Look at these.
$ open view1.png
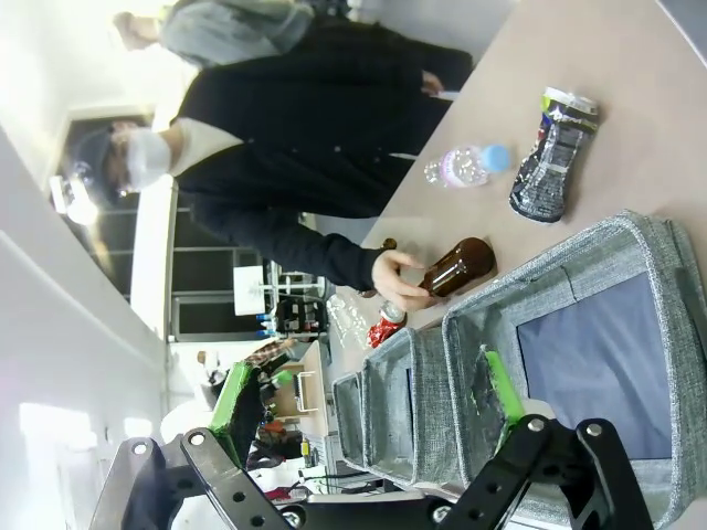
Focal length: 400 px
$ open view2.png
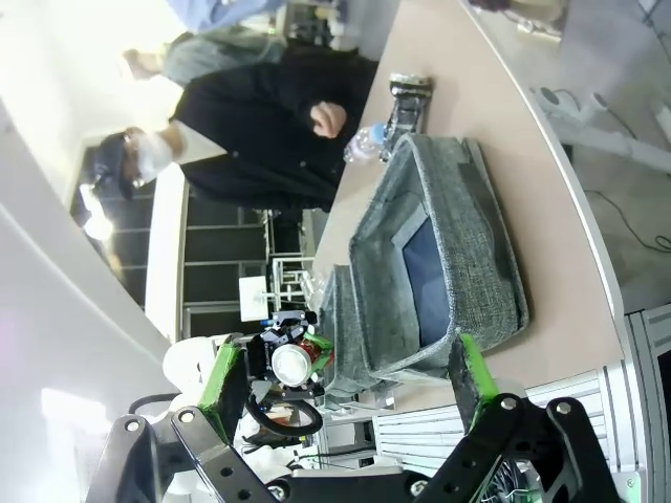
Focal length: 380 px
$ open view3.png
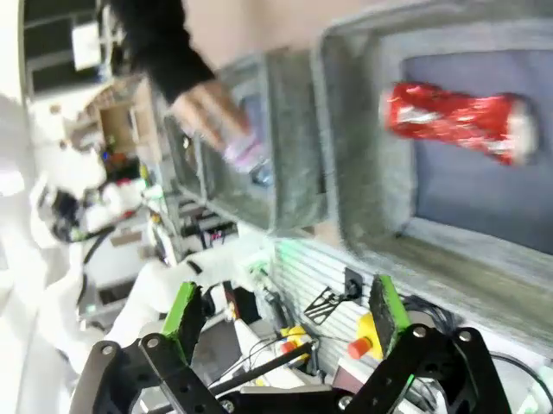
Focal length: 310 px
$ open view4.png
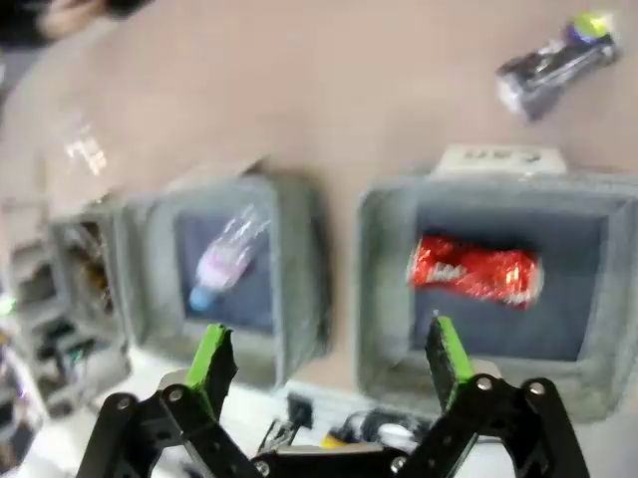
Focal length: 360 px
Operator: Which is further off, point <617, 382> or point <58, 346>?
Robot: point <58, 346>
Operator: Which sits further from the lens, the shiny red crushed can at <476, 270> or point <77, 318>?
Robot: point <77, 318>
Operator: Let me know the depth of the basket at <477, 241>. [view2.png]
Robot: 339 mm
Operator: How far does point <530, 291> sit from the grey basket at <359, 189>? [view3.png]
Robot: 194 mm
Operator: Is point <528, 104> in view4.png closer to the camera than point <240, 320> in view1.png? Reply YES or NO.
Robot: YES
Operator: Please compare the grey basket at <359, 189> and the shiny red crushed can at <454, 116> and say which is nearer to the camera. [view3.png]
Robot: the shiny red crushed can
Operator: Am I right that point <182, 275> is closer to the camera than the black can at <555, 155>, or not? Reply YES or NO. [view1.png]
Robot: NO
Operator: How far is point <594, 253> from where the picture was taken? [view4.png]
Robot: 286 mm
